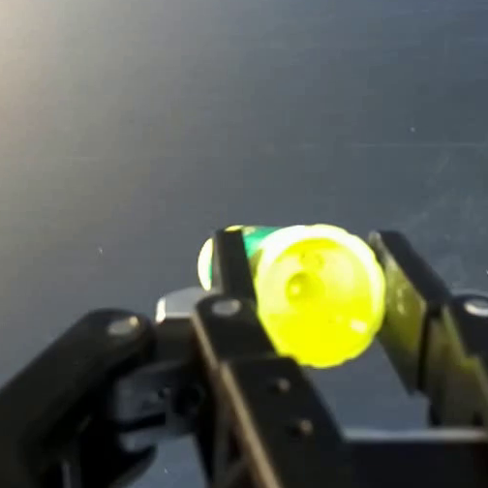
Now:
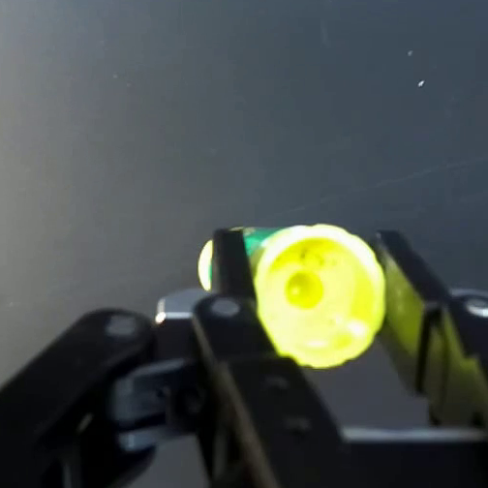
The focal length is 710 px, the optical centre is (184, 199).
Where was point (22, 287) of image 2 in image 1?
[90, 36]
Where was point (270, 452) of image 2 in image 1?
on the gripper
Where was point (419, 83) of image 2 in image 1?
out of view
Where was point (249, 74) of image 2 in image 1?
out of view
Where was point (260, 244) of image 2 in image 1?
moved
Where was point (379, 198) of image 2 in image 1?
[386, 23]
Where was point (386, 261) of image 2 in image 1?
on the gripper
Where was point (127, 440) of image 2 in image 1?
on the gripper
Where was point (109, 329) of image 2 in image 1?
on the gripper
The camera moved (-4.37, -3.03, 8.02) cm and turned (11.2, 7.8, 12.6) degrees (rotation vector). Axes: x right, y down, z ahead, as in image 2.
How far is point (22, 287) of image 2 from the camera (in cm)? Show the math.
In image 1: (90, 36)
Lens distortion: small
Without the rotation = (90, 36) rotated by (-11.2, -7.8, -12.6) degrees = (-26, 209)
Parallax in y = 209 - 287 = -78 px
Pixels from centre = 209 - 199 = 10 px
Depth = (focal length * move down - pixels from centre * move ahead) / parallax = (710 * (-3.03) - 10 * 8.02) / (-78) = (-2151.3 - 80.2) / (-78) = -2231.5 / (-78) = 28.6 cm
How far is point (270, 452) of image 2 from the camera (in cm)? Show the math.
In image 1: it moves with the camera, so can't triangulate
Depth ≈ 8.4 cm
